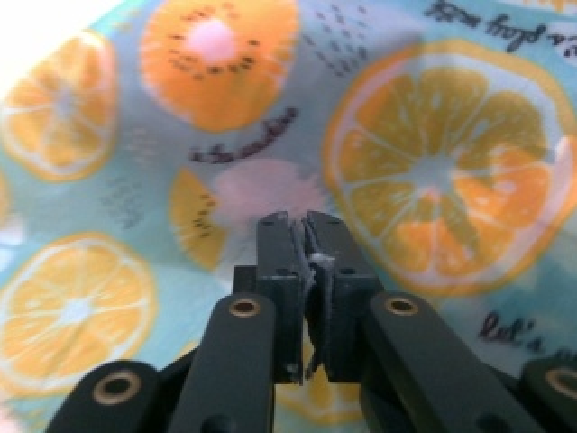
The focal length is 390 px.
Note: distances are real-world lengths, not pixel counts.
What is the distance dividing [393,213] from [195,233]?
0.068m

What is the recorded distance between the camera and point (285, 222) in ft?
0.355

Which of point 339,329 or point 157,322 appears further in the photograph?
point 157,322

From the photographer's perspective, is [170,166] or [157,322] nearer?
[157,322]

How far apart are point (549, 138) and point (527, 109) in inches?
0.45

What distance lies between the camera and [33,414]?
123 mm

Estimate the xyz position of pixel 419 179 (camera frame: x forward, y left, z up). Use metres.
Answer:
(0.133, -0.043, 0.012)

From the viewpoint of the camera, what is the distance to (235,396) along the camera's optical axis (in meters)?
0.053

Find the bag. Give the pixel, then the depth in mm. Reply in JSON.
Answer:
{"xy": [426, 172], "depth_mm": 134}

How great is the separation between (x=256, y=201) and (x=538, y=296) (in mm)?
90

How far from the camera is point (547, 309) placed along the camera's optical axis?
0.110m

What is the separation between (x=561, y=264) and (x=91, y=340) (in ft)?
0.490

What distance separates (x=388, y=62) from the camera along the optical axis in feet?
0.457

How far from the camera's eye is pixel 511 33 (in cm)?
13.9

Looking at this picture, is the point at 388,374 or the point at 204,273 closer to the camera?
the point at 388,374

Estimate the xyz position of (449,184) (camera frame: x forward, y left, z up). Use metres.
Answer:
(0.131, -0.053, 0.010)

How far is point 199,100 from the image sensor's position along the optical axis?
0.147 metres

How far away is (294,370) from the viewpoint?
8.0 centimetres
